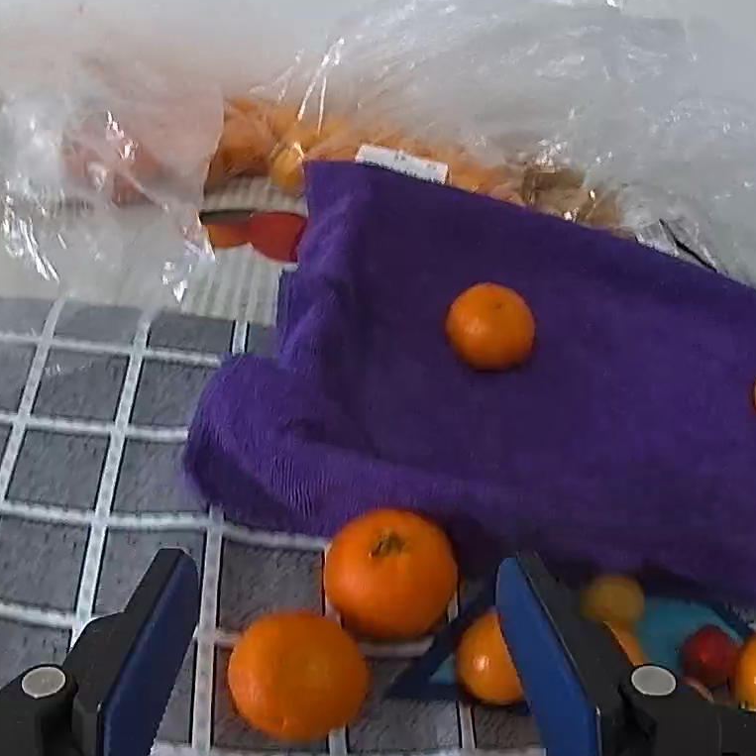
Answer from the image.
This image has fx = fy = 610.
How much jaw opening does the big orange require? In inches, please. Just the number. 1.6
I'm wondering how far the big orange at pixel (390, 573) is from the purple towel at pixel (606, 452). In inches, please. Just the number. 5.3
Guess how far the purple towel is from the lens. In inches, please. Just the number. 10.1
